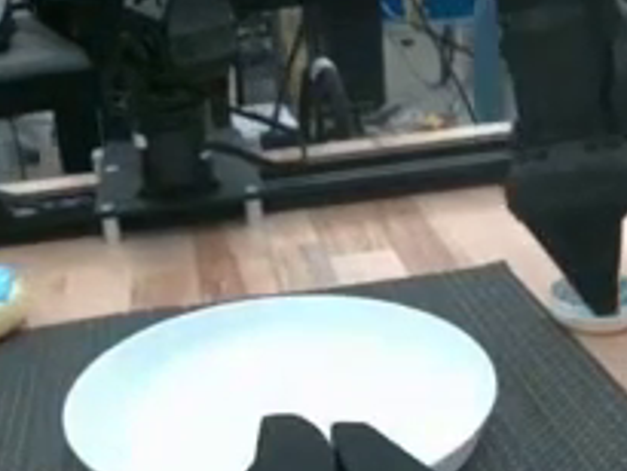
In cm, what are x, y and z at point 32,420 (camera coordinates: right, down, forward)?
(-14.1, 9.2, 48.3)

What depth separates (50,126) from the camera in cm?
114.5

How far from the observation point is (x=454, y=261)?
639 millimetres

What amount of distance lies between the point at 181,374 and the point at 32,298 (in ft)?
0.586

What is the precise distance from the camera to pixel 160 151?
74.2cm

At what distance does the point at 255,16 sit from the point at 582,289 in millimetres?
952

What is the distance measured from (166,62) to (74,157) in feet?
1.598

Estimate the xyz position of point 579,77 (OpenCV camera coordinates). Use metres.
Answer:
(0.124, -0.073, 0.482)

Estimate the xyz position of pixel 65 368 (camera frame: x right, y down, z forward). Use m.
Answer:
(-0.137, 0.073, 0.536)

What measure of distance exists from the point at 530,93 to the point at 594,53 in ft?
0.111

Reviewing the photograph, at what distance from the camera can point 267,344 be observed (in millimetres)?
528

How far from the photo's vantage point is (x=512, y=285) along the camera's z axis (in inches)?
23.42

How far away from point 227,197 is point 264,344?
0.773 ft

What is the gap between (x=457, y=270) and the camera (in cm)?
62.7

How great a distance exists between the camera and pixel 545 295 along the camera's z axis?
58.4 cm

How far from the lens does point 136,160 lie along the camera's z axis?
2.673 ft

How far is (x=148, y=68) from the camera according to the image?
2.325ft
